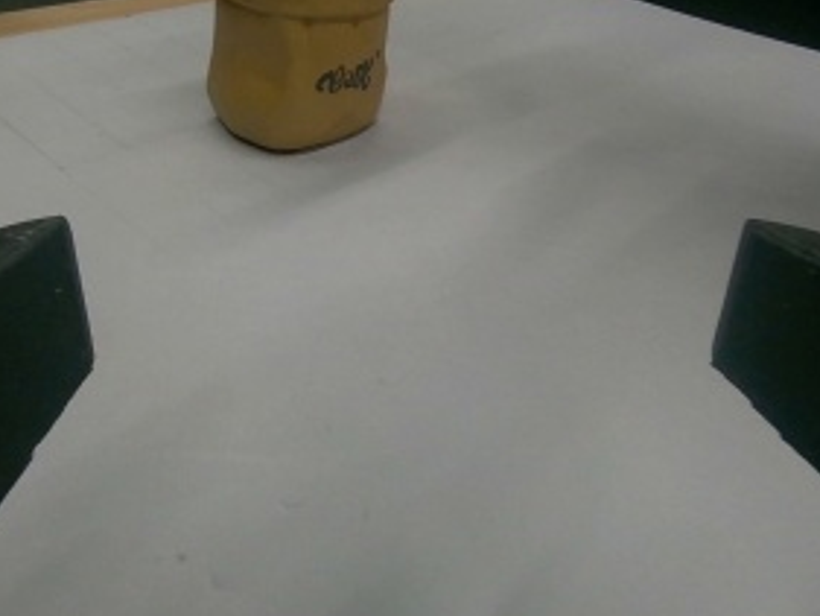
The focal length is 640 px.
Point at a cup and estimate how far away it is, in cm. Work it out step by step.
Location: (299, 54)
Edges: (213, 35), (382, 46)
Size in pixels = sqrt((382 - 213)^2 + (46 - 35)^2) = 169 px
True size ≈ 7.4 cm
Distance from the camera = focal length * true size / size in pixels = 640 * 7.4 / 169 = 28.0 cm
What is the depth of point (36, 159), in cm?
26.4
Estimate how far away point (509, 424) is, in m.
0.181
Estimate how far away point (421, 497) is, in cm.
16.0
